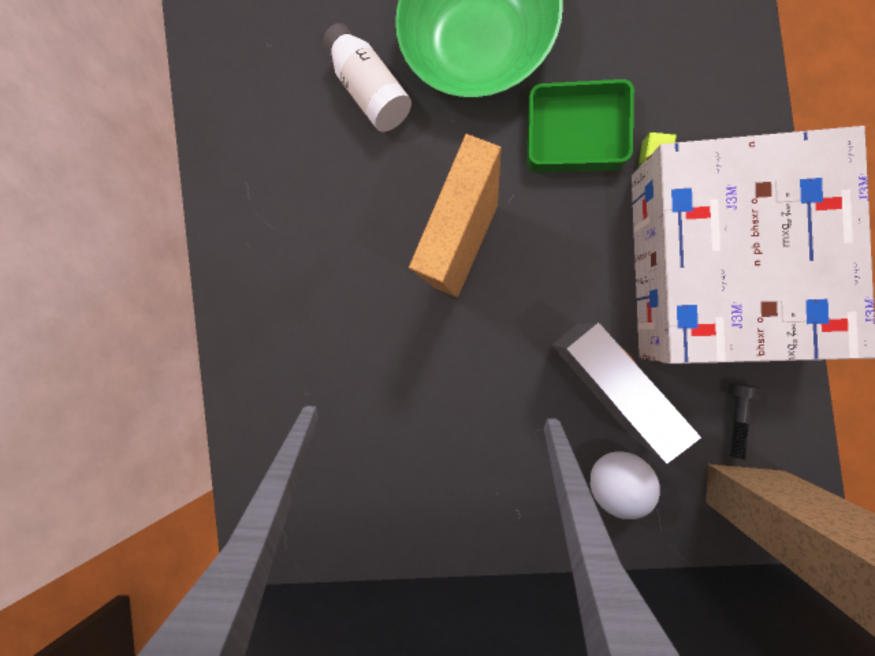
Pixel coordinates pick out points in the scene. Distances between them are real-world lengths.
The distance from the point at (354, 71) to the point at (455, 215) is 21.6 centimeters.
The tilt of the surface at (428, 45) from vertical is 57 deg.
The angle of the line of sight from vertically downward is 7 deg.
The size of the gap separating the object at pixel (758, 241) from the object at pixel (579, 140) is 1.2 centimeters.
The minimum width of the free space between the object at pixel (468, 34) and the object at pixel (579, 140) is 1.2 centimeters.
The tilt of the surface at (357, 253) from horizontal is 0 deg.
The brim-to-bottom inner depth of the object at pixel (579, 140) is 1.7 centimeters.
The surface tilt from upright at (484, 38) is 90 deg.
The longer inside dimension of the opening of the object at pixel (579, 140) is 8.7 centimeters.
